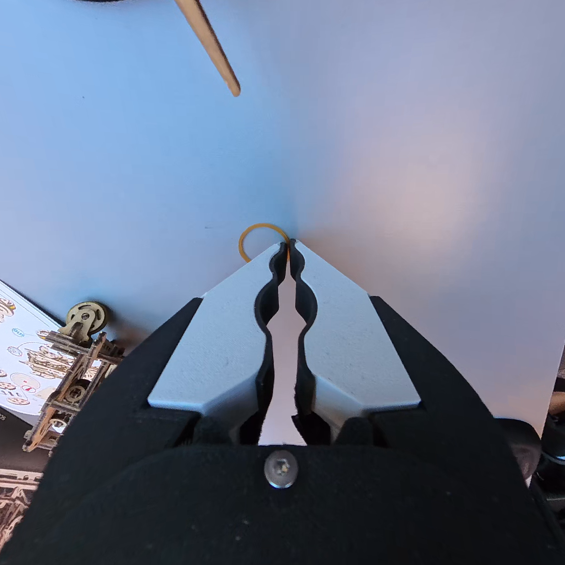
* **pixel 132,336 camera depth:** 0.21m
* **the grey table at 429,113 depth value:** 0.11m
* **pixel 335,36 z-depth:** 0.10m
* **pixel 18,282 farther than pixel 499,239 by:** 0.04m
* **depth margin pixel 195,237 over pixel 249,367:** 0.08m
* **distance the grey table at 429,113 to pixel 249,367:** 0.12m
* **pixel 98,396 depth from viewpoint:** 0.07m
